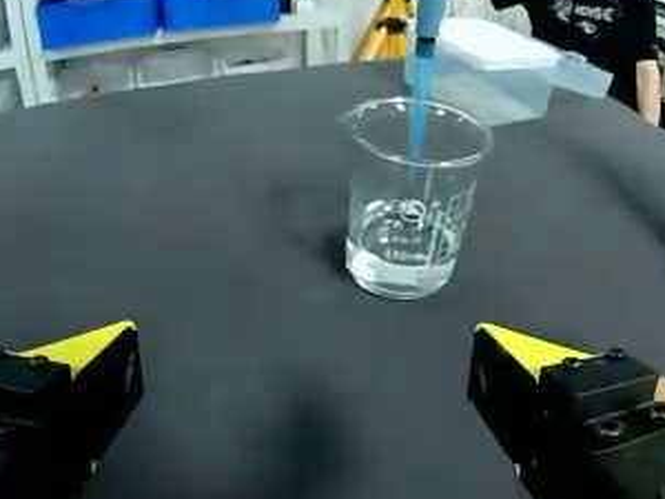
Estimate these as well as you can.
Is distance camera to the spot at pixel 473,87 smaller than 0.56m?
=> Yes
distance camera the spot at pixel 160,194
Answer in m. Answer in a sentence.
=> It's about 0.290m away.
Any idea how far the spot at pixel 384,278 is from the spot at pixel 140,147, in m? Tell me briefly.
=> Close to 0.224m.
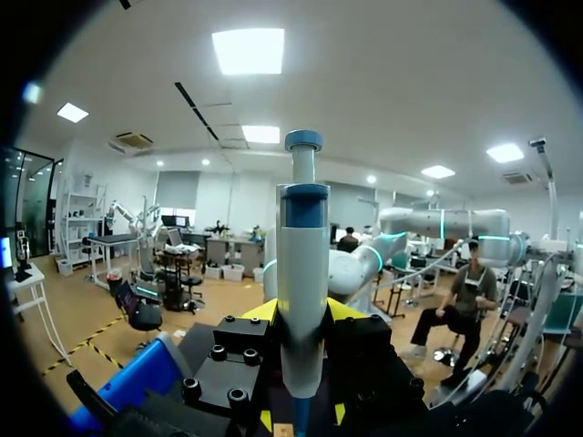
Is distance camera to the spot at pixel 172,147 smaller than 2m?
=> No
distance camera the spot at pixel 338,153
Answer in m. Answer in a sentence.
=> It's about 3.589m away.
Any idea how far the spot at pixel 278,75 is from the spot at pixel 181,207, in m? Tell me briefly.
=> Close to 4.913m.
